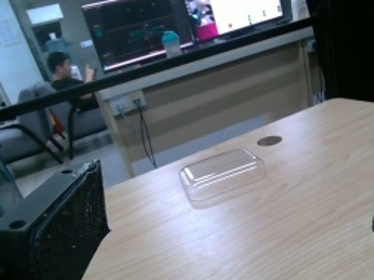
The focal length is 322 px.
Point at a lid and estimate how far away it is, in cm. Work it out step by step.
Position in the image: (223, 174)
Edges: (183, 191), (264, 162)
Size in pixels = sqrt((264 - 183)^2 + (191 - 162)^2) = 86 px
Real size ≈ 14.6 cm
Depth = focal length * real size / size in pixels = 322 * 14.6 / 86 = 54.7 cm
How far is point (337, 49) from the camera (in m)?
1.20
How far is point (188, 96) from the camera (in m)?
1.52
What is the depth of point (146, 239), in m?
0.45
